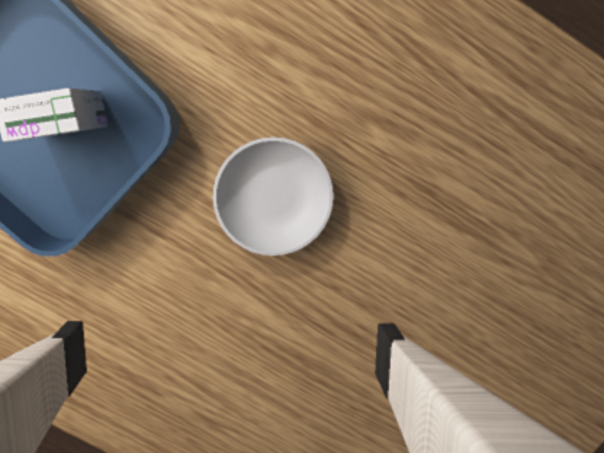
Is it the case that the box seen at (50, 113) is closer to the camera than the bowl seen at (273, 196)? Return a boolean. True
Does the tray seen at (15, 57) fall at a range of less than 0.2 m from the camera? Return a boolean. False
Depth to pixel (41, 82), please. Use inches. About 16.5 in
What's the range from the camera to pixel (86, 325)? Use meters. About 0.489 m
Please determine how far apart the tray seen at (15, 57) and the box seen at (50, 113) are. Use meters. About 0.109 m
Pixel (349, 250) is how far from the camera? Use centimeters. About 49.1 cm
